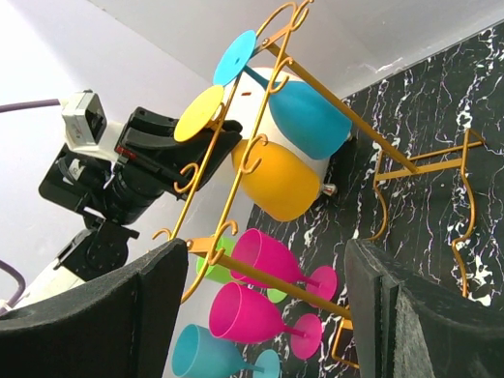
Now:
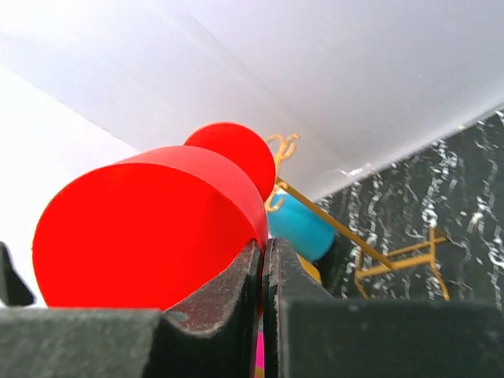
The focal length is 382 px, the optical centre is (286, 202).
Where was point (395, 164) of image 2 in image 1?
[431, 59]
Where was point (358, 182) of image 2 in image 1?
[386, 79]
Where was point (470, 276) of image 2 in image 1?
[503, 189]
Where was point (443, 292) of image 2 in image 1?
[470, 204]
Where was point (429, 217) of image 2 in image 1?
[463, 120]
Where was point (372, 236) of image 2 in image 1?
[396, 140]
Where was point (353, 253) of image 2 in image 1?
[373, 159]
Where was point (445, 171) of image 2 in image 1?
[491, 66]
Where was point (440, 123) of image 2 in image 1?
[494, 6]
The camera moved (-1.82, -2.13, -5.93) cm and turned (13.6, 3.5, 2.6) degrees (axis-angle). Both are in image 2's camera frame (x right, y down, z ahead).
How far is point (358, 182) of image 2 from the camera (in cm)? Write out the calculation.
Same point in image 1: (386, 79)
Lens distortion: small
Corrected for the turn = (386, 79) rotated by (-13.6, -3.5, -2.6) degrees = (354, 171)
Disparity in y = 171 - 182 = -11 px
Pixels from centre = 171 - 202 = -31 px
Depth = (focal length * move down - pixels from centre * move ahead) / disparity = (382 * (-2.13) - (-31) * (-5.93)) / (-11) = (-813.66 - 183.83) / (-11) = -997.49 / (-11) = 90.7 cm
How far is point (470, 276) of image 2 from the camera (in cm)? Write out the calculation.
Same point in image 1: (503, 189)
Lens distortion: small
Corrected for the turn = (503, 189) rotated by (-13.6, -3.5, -2.6) degrees = (478, 270)
Disparity in x = 478 - 470 = 8 px, too small to triangulate
Depth by eye ~ 54.8 cm
